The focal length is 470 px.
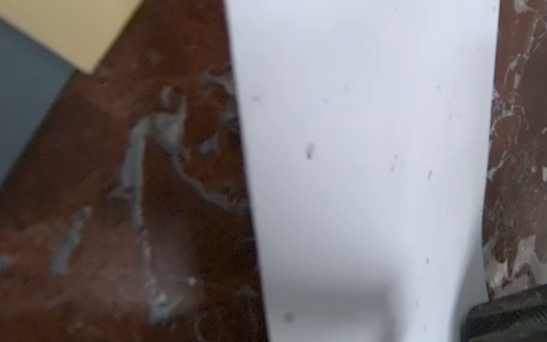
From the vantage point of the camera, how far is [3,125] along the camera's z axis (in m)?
0.074

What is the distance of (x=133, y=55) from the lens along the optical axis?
82 mm

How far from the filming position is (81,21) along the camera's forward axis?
76 mm

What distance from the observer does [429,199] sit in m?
0.119

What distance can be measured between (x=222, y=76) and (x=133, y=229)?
2.9 centimetres

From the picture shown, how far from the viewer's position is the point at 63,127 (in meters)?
0.079

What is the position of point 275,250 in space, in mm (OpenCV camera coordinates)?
(1, 14, 95)

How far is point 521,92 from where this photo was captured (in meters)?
0.144

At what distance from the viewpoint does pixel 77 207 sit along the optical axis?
0.267 feet

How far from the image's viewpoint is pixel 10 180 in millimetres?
77

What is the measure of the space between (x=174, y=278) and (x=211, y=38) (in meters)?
0.040

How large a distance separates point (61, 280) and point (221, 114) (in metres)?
0.034

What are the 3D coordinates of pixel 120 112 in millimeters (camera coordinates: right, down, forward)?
(-24, -9, 82)

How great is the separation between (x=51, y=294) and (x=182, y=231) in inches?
0.80

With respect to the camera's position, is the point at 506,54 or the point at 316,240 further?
the point at 506,54

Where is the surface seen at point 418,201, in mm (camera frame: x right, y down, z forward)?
(37, 7, 116)

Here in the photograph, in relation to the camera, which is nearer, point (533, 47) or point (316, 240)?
point (316, 240)

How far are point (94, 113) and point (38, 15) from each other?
1.5 cm

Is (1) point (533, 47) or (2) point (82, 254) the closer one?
(2) point (82, 254)

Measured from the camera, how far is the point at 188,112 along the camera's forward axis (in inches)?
3.46

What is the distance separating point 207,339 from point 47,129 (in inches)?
1.76
